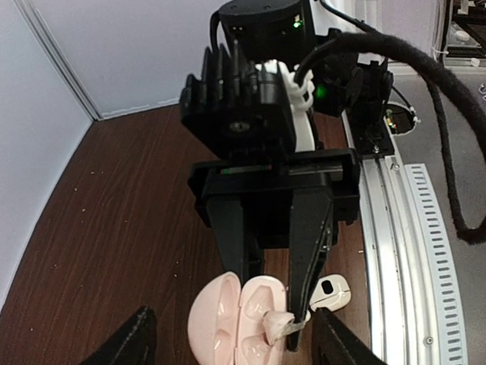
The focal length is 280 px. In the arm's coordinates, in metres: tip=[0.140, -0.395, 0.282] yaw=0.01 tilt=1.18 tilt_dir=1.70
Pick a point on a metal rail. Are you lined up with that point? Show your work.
Metal rail: pixel (391, 243)
Where the gripper would land if it went straight down: (248, 333)
Error right in the picture ≈ 0.152 m
Error up in the picture ≈ 0.139 m
Picture right, in the arm's axes = (cos(yaw), sin(yaw)) = (cos(0.01), sin(0.01)) = (1.000, 0.010)
Picture up, in the arm's axes = (-sin(yaw), cos(yaw)) = (-0.010, 1.000)
Move = error right · picture right + error up · picture up = 0.152 · (1.000, 0.010) + 0.139 · (-0.010, 1.000) = (0.151, 0.141) m
Target = tip + move = (0.140, -0.395) + (0.151, 0.141) = (0.291, -0.254) m
Length of the move = √(0.151² + 0.141²) = 0.207 m
Lined up (within 0.02 m)? 0.207 ≥ 0.02, so no
